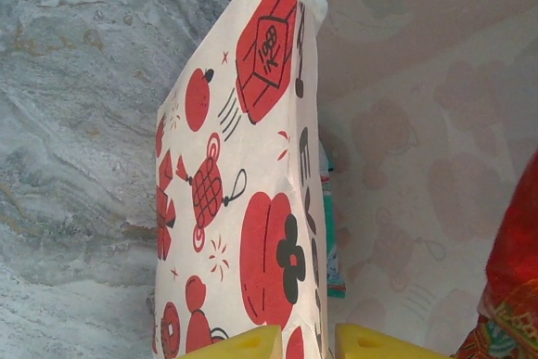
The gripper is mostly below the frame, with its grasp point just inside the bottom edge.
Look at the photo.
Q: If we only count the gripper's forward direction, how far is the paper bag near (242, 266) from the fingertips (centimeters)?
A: 5.1
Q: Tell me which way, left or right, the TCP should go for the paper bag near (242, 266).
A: left
